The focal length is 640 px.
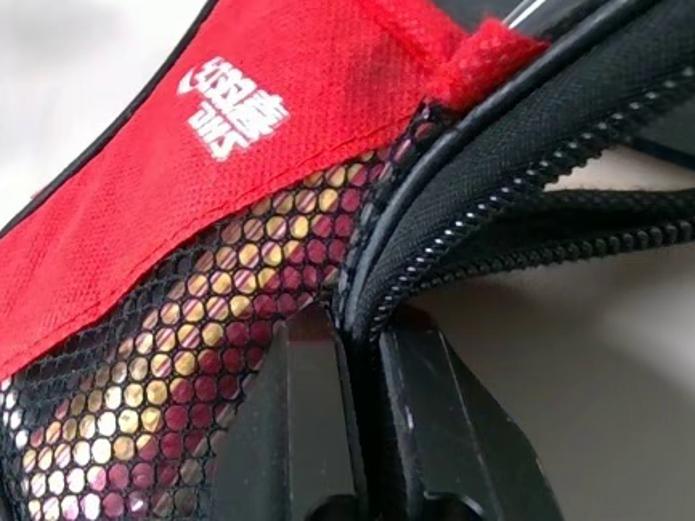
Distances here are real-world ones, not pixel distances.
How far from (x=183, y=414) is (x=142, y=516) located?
0.059 feet

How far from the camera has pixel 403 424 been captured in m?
0.069

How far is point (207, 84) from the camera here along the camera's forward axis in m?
0.125

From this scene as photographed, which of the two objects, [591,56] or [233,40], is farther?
[233,40]

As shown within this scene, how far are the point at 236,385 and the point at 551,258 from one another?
0.052m

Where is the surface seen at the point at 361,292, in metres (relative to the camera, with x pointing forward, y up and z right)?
(0.088, -0.004, 0.002)

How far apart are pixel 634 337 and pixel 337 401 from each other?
0.058 meters

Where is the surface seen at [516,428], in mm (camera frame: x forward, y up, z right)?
(69, -18, 18)

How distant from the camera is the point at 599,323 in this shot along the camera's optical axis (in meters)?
0.106

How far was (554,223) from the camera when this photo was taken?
90 millimetres

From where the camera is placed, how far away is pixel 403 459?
0.066 meters

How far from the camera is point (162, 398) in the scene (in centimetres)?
10.6

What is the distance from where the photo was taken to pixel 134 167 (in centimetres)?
13.4

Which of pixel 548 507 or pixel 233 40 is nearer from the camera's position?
pixel 548 507

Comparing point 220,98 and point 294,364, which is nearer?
point 294,364

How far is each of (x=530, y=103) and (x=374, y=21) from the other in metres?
0.049

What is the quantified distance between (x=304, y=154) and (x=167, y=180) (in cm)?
3.2

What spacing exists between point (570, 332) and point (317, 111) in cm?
5.5

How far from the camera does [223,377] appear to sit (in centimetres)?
10.3

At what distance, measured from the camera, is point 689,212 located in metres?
0.088

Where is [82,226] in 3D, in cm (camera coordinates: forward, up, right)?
(13.5, 0.7, -5.8)
